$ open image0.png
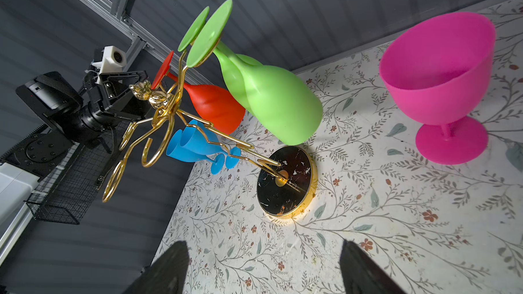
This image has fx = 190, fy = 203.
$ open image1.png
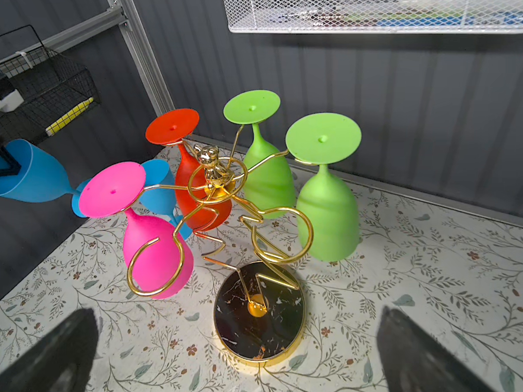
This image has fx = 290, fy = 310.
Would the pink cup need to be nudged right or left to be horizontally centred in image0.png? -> left
